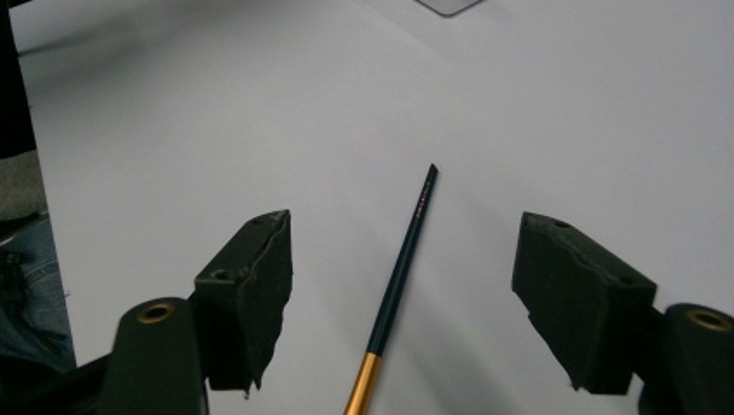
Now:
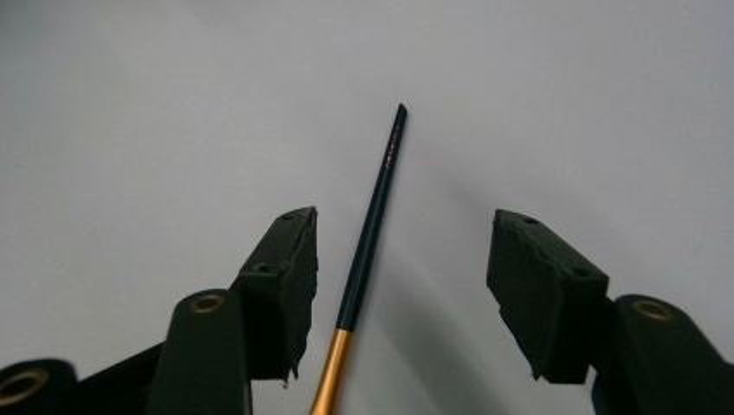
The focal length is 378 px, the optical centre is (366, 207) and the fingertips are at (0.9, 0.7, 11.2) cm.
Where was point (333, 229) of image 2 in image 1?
[364, 271]
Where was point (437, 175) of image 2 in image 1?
[468, 222]
